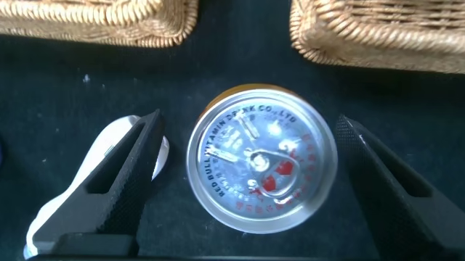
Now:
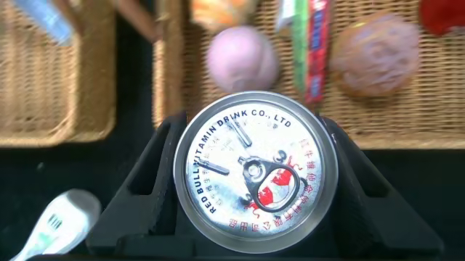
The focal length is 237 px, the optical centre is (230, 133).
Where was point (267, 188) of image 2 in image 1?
moved
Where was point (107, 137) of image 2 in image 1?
[184, 42]
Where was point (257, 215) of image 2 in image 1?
moved
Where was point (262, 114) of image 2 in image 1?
moved
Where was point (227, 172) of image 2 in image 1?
moved
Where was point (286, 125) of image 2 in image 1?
moved
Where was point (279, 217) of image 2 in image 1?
moved
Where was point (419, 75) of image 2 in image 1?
out of view
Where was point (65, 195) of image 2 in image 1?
[128, 119]
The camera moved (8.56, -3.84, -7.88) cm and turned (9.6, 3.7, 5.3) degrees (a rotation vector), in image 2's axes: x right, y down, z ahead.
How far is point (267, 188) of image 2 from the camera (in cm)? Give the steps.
Same point in image 1: it moved, so can't triangulate
Depth by eye ≈ 9.2 cm
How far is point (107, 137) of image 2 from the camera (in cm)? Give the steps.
Same point in image 1: (184, 42)
Lens distortion: small
Without the rotation = (184, 42) rotated by (-9.6, -3.7, -5.3) degrees = (164, 89)
Shift in x = 164 - 107 = 57 px
Pixels from centre = 164 - 230 = -66 px
Depth = (focal length · move right - pixels from centre · move ahead) / shift = (237 · 8.56 - (-66) · (-7.88)) / 57 = (2028.72 - 520.08) / 57 = 1508.64 / 57 = 26.5 cm
